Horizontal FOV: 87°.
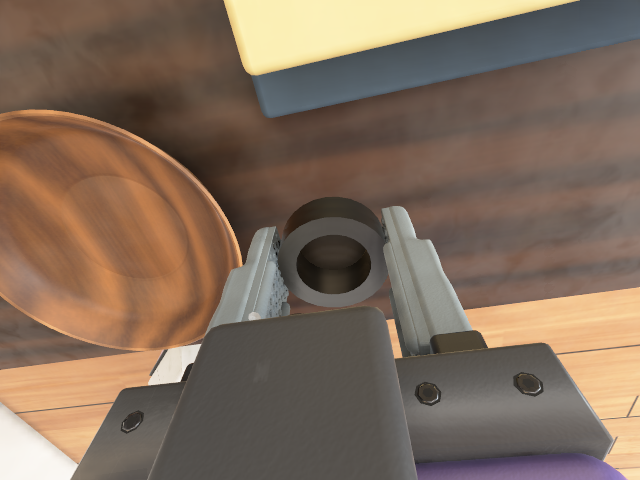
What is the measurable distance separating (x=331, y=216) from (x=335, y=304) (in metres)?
0.046

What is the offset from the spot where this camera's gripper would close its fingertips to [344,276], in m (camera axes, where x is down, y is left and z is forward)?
(0.016, -0.006, 0.003)

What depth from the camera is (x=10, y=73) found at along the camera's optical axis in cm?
23.3

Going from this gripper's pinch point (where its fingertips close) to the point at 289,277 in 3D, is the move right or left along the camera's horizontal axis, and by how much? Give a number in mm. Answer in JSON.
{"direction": "left", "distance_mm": 19}

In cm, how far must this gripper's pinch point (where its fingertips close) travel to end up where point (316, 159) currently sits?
12.3

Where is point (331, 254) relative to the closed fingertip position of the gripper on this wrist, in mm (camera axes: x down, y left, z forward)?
(6, 1, 4)

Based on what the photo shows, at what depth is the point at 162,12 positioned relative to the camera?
0.697ft

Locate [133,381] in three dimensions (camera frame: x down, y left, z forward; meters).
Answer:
(0.466, 0.614, 1.109)

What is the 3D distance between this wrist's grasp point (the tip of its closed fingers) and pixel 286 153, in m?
0.127

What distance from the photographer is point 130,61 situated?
0.748 feet

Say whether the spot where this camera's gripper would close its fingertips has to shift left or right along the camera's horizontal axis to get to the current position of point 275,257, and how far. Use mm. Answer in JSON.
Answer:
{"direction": "left", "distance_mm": 25}

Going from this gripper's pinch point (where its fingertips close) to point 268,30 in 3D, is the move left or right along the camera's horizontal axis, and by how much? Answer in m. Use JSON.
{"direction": "left", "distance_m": 0.027}

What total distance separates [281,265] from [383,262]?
0.043 metres

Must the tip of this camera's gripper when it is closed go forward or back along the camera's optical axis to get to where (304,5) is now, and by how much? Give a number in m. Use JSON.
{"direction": "back", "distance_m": 0.023}

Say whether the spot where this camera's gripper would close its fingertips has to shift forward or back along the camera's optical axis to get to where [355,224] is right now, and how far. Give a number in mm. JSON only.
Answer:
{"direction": "back", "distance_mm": 26}

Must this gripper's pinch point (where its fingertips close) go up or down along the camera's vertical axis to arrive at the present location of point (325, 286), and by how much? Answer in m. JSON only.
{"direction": "down", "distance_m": 0.020}

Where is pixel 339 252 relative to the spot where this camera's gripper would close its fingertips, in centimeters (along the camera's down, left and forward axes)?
(0.5, -0.3, 0.3)

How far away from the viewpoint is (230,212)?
290mm

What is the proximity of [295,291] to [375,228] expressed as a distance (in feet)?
0.152

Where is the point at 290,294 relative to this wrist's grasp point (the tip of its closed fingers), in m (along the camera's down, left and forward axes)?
(0.054, 0.036, 0.181)
